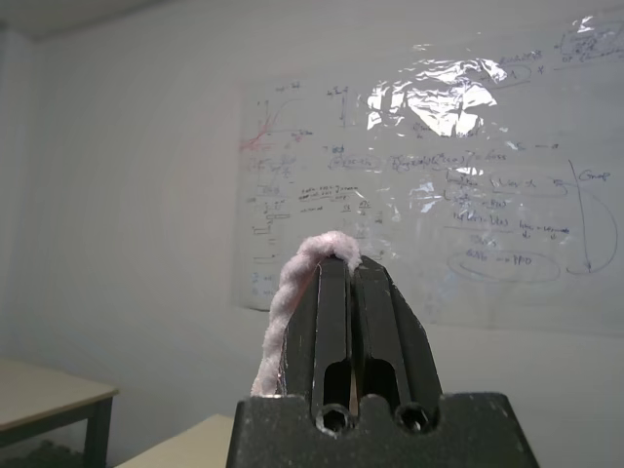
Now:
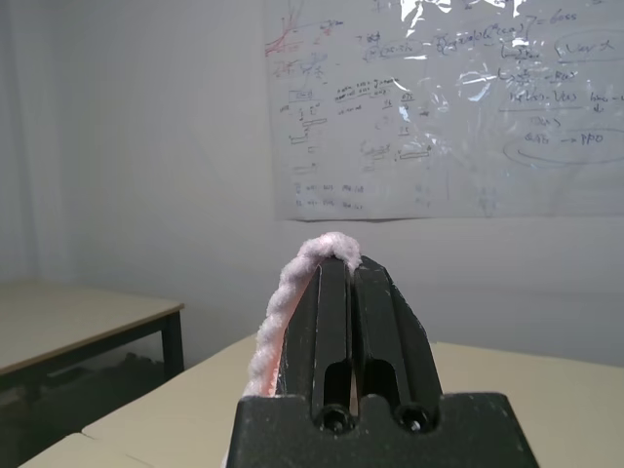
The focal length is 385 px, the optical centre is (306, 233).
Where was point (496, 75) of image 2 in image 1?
[442, 195]
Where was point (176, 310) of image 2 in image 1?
[110, 396]
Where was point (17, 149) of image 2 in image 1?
out of view
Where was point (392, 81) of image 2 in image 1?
[352, 189]
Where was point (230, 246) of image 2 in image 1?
[181, 328]
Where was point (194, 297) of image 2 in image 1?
[134, 380]
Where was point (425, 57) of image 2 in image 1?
[382, 171]
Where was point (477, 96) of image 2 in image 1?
[425, 211]
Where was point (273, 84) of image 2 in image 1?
[243, 177]
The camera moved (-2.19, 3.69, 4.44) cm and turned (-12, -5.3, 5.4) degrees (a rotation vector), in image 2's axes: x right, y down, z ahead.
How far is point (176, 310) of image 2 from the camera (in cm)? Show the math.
Match in image 1: (110, 396)
Lens distortion: small
With the camera's turn undone = (110, 396) rotated by (12, 5.3, -5.4) degrees = (175, 317)
Shift in y = 317 − 310 = 7 px, too small to triangulate
Depth ≈ 129.9 cm
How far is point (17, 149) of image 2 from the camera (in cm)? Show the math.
Match in image 1: out of view, so can't triangulate
Depth ≈ 192.9 cm
